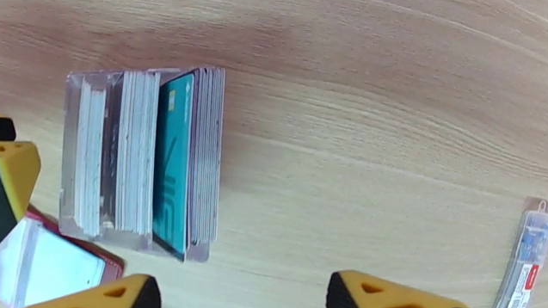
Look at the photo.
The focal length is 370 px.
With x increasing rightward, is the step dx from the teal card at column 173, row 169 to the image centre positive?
Yes

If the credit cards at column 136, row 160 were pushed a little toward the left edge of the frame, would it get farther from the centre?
Yes

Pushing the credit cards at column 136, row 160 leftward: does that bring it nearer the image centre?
No

